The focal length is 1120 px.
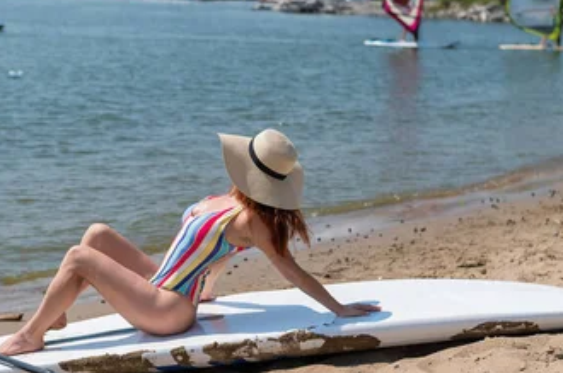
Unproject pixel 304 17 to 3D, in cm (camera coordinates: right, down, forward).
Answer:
(159, -1167, 7765)

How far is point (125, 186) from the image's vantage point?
11.9 meters

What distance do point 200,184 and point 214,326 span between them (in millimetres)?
6662

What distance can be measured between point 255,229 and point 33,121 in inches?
535

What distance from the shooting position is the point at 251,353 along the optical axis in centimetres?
532

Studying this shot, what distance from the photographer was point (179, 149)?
49.7 feet

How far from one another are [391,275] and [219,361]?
8.65ft

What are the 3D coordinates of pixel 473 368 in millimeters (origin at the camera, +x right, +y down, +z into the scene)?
(817, 780, 4934)

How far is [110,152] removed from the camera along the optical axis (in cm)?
1470

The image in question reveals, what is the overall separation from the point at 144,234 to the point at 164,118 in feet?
30.5

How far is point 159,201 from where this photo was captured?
437 inches

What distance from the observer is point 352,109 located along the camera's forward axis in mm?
21259

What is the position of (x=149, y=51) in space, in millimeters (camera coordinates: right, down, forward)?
(-4649, -4747, 39280)

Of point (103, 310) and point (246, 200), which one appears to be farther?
point (103, 310)

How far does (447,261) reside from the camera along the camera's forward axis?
809 cm

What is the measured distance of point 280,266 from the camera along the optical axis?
5.22 meters

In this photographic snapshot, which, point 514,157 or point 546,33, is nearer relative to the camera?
point 514,157

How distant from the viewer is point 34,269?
27.6 feet

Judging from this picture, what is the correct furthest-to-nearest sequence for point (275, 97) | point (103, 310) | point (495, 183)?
point (275, 97)
point (495, 183)
point (103, 310)

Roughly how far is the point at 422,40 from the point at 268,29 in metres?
12.5

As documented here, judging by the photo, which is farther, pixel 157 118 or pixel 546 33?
pixel 546 33

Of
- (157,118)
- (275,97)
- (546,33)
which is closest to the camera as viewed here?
(157,118)

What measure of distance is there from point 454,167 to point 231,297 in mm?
8275
